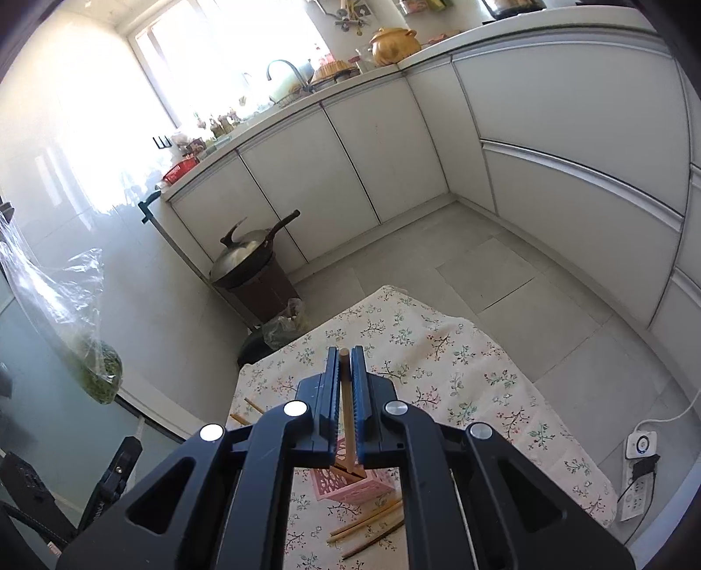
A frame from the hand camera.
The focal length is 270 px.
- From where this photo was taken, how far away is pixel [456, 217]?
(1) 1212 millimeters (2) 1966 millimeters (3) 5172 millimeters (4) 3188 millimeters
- (1)
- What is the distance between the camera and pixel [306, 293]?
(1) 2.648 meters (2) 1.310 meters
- (2)
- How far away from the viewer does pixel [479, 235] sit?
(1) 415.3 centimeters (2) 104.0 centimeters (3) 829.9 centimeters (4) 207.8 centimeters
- (2)
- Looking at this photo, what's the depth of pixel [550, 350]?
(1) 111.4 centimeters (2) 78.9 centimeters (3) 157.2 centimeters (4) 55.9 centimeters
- (4)
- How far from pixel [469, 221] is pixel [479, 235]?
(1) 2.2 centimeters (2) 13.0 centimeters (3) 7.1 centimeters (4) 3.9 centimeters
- (2)
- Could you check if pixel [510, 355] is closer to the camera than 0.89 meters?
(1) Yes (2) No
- (1)
